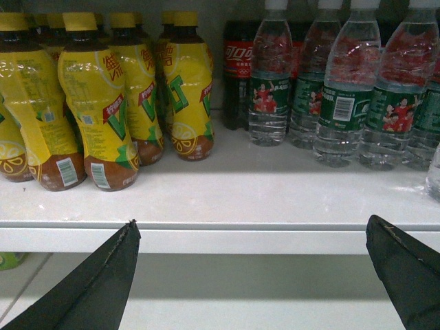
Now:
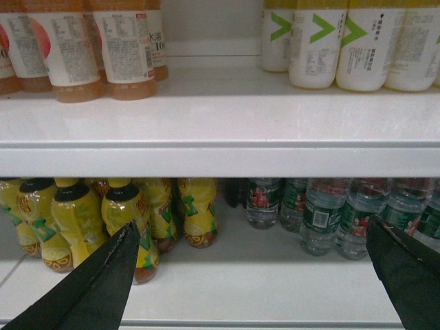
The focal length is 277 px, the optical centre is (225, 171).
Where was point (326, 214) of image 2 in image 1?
[351, 100]
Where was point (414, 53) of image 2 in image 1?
out of view
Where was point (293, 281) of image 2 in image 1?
[308, 189]
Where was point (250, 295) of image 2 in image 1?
[255, 201]
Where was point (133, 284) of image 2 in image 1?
[105, 189]
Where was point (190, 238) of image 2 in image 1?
[179, 143]
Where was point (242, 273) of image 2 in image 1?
[244, 181]
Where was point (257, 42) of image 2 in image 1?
out of view
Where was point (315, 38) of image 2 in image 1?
out of view
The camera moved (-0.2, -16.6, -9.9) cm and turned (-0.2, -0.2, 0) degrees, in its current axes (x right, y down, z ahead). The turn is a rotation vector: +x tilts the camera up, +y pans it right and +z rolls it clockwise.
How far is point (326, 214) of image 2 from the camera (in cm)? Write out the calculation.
Match in image 1: (351, 100)
Lens distortion: small
Without the rotation = (351, 100) rotated by (0.2, 0.2, 0) degrees = (352, 99)
Shift in y = 99 − 214 = -115 px
Pixels from centre = 99 − 171 = -72 px
Depth = (focal length × move down − pixels from centre × move ahead) ÷ shift = (277 × (-16.6) − (-72) × (-9.9)) ÷ (-115) = (-4598.2 − 712.8) ÷ (-115) = -5311 ÷ (-115) = 46.2 cm
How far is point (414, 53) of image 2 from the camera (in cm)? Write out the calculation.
Match in image 1: out of view, so can't triangulate
Depth ≈ 34.9 cm
